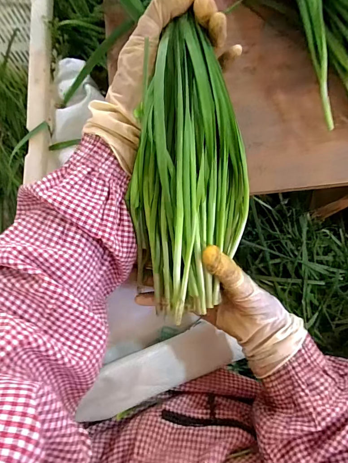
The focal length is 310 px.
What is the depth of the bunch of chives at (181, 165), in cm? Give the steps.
Endpoints: (204, 29), (167, 313)
Real size ≈ 23.2 cm
Size in the image = √((204 − 167)² + (313 − 29)²) = 286 px
Depth = focal length × real size ÷ size in the image = 310 × 23.2 ÷ 286 = 25.1 cm
